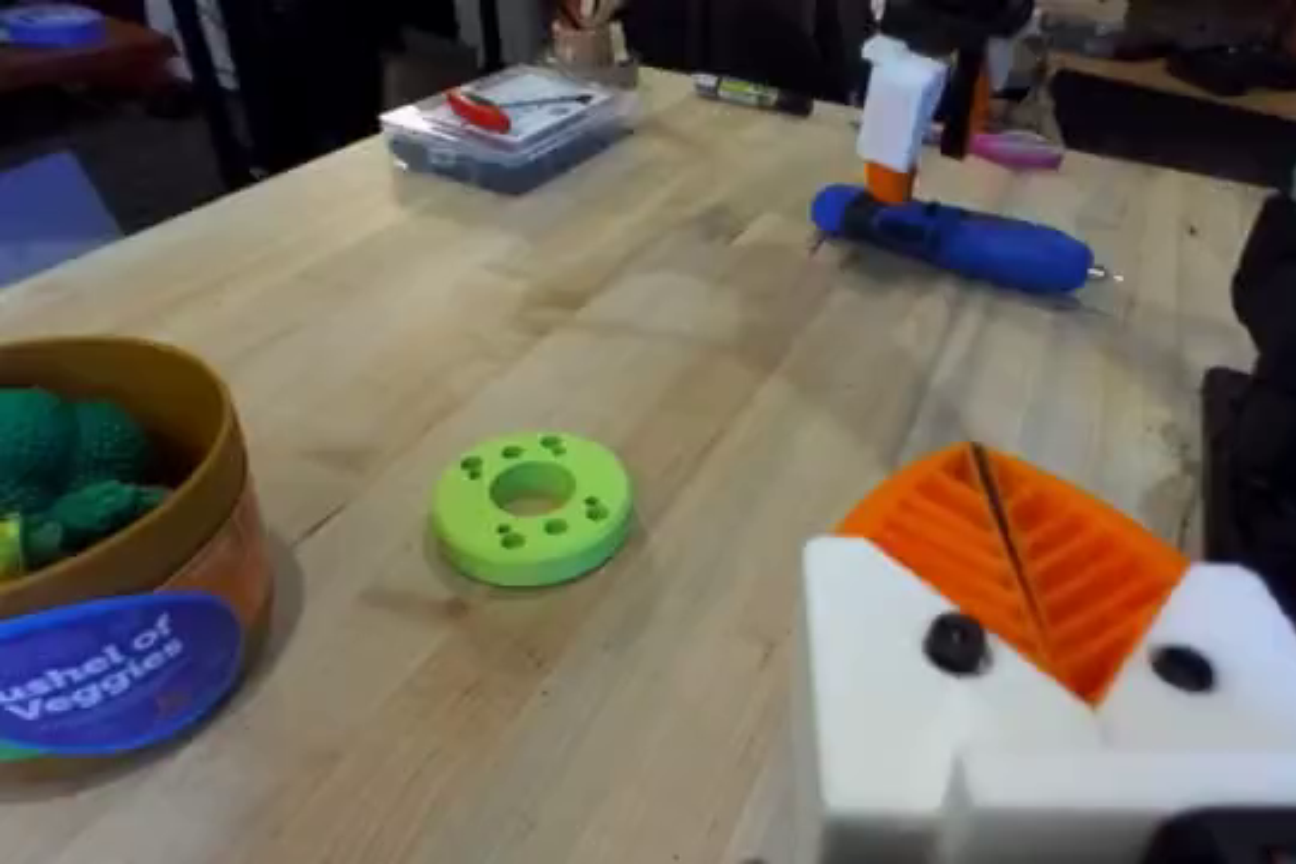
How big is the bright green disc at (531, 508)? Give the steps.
Real span ≈ 8.5 cm
Opposite edges: (433, 508), (630, 508)
Apparent span = 630 - 433 = 197 px
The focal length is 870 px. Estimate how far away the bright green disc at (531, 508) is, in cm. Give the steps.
Depth = focal length · real span / apparent span = 870 · 8.5 / 197 = 37.5 cm
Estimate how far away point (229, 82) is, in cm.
257.6
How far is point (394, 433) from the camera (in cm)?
45.0
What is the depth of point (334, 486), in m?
0.416
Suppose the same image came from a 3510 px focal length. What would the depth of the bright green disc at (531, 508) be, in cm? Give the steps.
Depth = focal length · real span / apparent span = 3510 · 8.5 / 197 = 151.4 cm
